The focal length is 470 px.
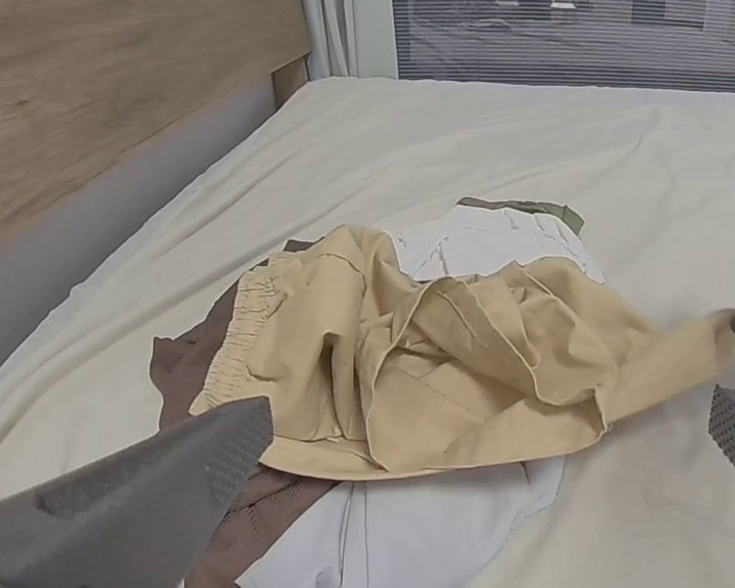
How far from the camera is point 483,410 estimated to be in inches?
13.14

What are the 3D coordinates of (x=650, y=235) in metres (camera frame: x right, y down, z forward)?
(0.382, -0.065, 0.570)

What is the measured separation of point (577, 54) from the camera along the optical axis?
129.1 centimetres

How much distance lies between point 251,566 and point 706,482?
33.2 centimetres

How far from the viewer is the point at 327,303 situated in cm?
33.1

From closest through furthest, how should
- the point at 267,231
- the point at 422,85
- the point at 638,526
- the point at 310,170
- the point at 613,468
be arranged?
the point at 638,526, the point at 613,468, the point at 267,231, the point at 310,170, the point at 422,85

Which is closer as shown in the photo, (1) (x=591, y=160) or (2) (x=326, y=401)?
(2) (x=326, y=401)

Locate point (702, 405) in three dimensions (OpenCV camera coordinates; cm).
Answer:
(29.1, 11.7, 36.8)

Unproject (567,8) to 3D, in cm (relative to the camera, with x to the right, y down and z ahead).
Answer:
(60.2, -87.6, 120.1)

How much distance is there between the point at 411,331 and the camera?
36.1cm

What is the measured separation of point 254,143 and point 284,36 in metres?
0.412

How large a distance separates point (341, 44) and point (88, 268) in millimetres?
940

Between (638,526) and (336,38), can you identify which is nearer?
(638,526)

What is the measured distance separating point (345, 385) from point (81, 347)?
1.152ft

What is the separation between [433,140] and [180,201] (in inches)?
18.64

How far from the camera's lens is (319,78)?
1333 millimetres

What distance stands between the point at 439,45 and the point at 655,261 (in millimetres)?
1150

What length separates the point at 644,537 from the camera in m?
0.303

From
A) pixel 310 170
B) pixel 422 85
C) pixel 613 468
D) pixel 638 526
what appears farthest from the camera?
pixel 422 85

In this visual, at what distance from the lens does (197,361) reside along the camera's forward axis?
43.1 centimetres

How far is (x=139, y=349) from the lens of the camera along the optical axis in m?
0.509

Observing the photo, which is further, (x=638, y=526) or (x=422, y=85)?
(x=422, y=85)

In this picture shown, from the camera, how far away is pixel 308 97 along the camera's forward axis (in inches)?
45.90
